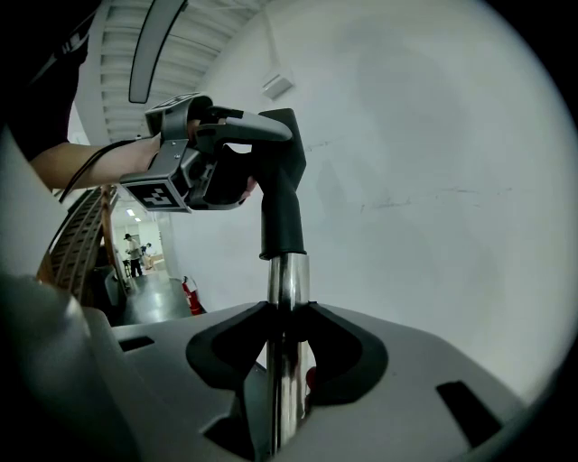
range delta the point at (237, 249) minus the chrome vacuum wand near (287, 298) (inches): 17.0
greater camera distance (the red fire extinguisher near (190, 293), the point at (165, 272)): point at (165, 272)
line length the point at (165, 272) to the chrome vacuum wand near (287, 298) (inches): 143.8
